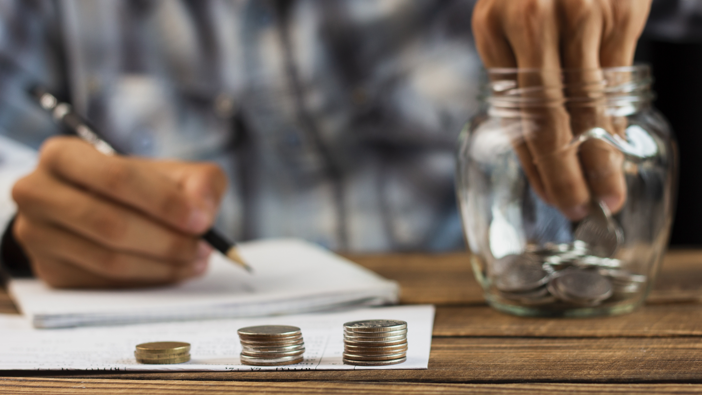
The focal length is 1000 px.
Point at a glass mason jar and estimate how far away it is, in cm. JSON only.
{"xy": [557, 170], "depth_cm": 42.2}
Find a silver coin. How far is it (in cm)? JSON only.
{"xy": [375, 325], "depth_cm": 38.0}
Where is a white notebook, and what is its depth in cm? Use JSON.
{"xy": [218, 290], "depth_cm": 50.0}
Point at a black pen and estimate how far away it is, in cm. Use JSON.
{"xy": [106, 149], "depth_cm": 58.2}
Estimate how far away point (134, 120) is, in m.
0.742
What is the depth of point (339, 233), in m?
0.729
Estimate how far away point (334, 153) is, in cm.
71.4
